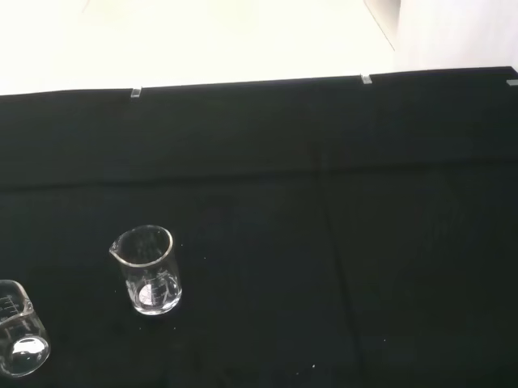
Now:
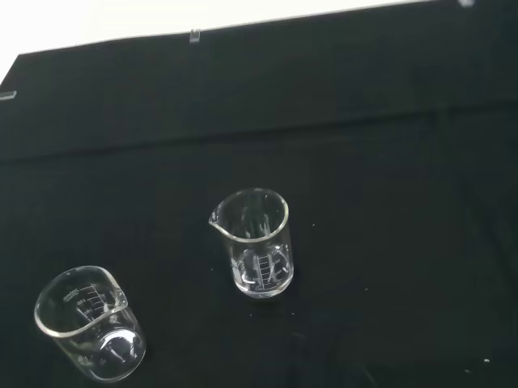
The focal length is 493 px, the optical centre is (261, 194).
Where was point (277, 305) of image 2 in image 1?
[163, 321]
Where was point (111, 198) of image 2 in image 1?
[39, 228]
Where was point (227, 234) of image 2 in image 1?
[122, 261]
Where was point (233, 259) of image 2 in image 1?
[127, 281]
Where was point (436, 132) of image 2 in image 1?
[317, 190]
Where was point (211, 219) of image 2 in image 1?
[111, 248]
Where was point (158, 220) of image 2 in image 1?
[77, 249]
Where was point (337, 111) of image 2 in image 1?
[243, 166]
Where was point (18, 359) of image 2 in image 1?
out of view
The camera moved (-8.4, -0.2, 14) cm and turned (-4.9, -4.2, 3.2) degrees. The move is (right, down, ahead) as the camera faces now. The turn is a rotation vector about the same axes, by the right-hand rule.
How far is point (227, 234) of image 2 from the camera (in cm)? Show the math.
Same point in image 1: (122, 261)
Lens distortion: small
Corrected for the turn = (122, 261) rotated by (4.9, 4.2, -3.2) degrees = (164, 224)
Disparity in x = 164 - 227 = -63 px
Pixels from centre = 164 - 261 = -97 px
Depth = (focal length * move right - pixels from centre * move ahead) / disparity = (493 * (-8.4) - (-97) * 14) / (-63) = (-4141.2 - (-1358)) / (-63) = -2783.2 / (-63) = 44.2 cm
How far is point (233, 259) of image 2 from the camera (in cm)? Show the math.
Same point in image 1: (127, 281)
Lens distortion: small
Corrected for the turn = (127, 281) rotated by (4.9, 4.2, -3.2) degrees = (170, 243)
Disparity in x = 170 - 233 = -63 px
Pixels from centre = 170 - 261 = -91 px
Depth = (focal length * move right - pixels from centre * move ahead) / disparity = (493 * (-8.4) - (-91) * 14) / (-63) = (-4141.2 - (-1274)) / (-63) = -2867.2 / (-63) = 45.5 cm
